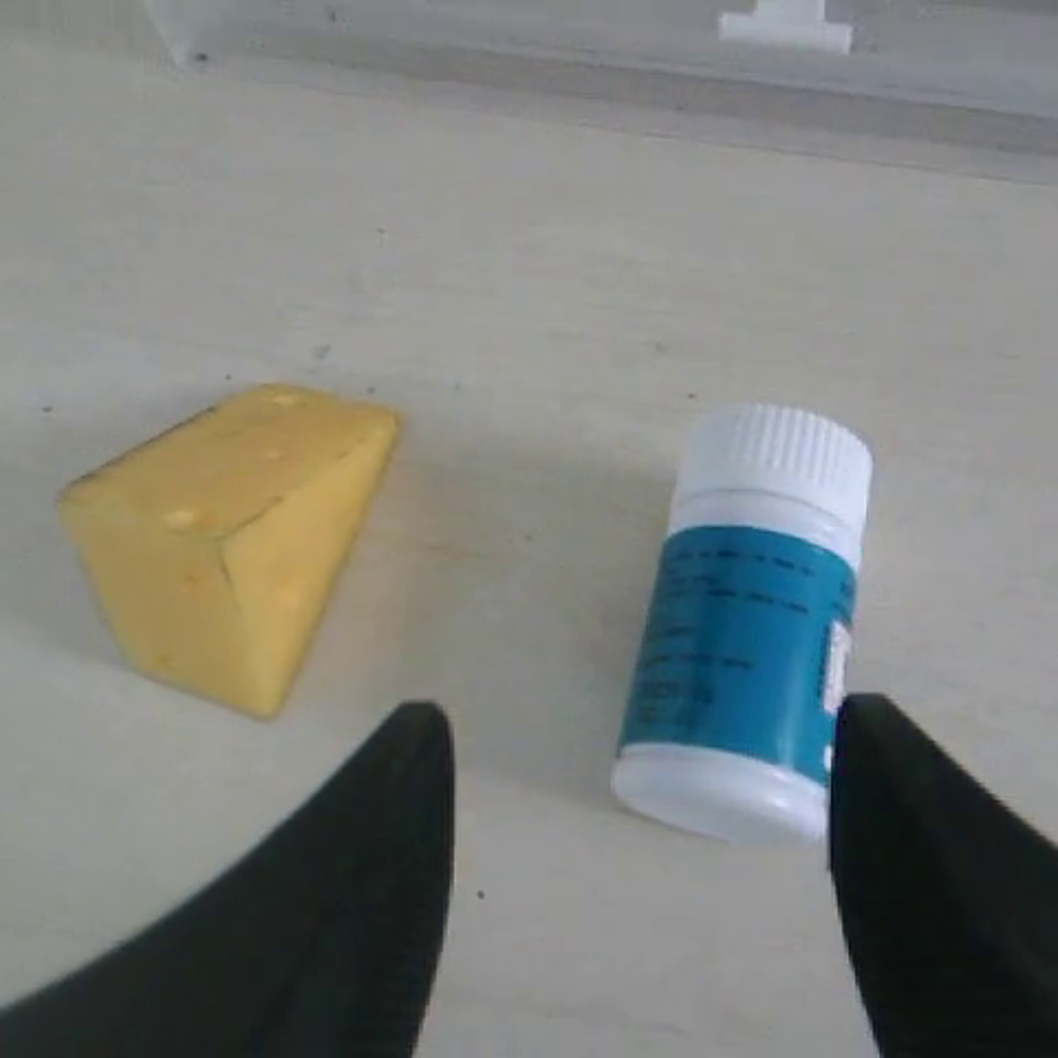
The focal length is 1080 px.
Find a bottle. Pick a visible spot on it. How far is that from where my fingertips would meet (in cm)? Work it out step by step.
Where the fingertips would meet: pixel (644, 770), depth ≈ 12.0 cm
Bottle: pixel (737, 677), depth ≈ 17.0 cm
Forward = object depth − fingertip depth = 17.0 − 12.0 = 5.0 cm
Right of the fingertips ≈ 1.4 cm
Down from the fingertips ≈ -0.1 cm
Total distance = √(forward² + right² + down²) = √(5.0² + 1.4² + (-0.1)²) = 5.2 cm
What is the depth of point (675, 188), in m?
0.28
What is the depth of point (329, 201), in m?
0.28
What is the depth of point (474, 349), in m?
0.26
